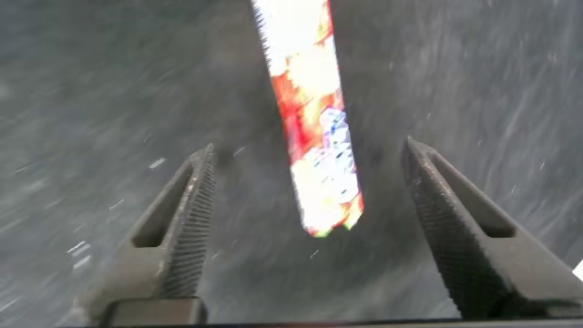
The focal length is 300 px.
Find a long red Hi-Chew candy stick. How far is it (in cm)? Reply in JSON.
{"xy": [294, 21], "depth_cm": 13.2}
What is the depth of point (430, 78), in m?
0.197
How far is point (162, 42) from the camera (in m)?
0.125
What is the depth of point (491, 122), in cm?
23.4
